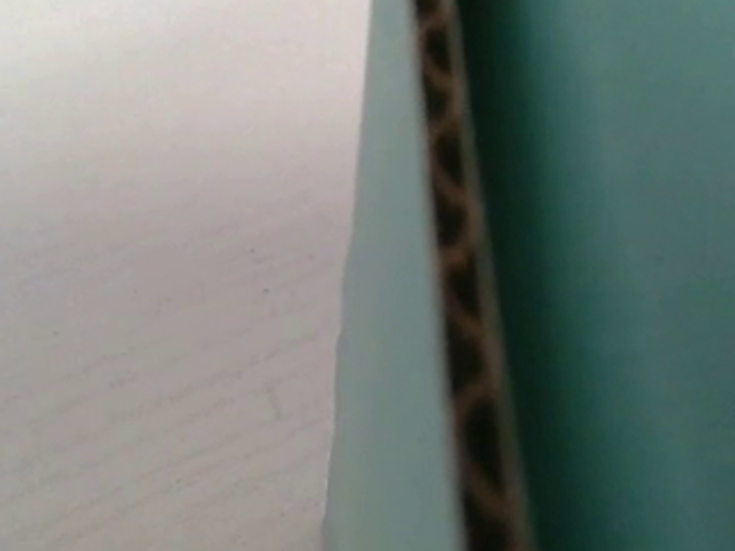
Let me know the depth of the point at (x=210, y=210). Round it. Roughly 0.14 m
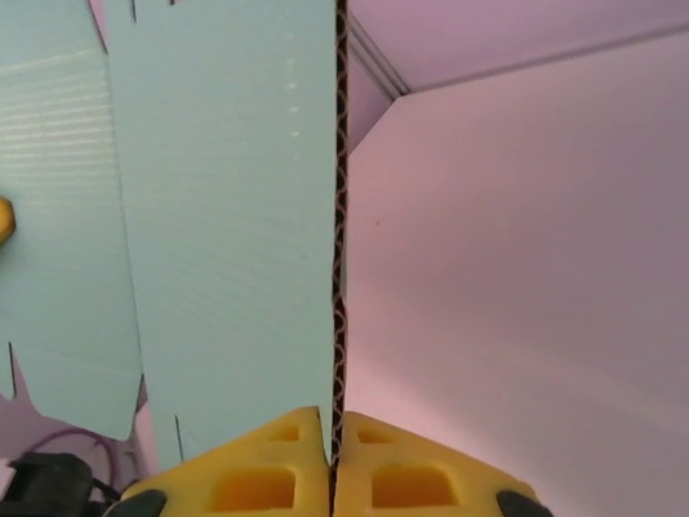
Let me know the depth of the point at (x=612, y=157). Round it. Roughly 0.44 m
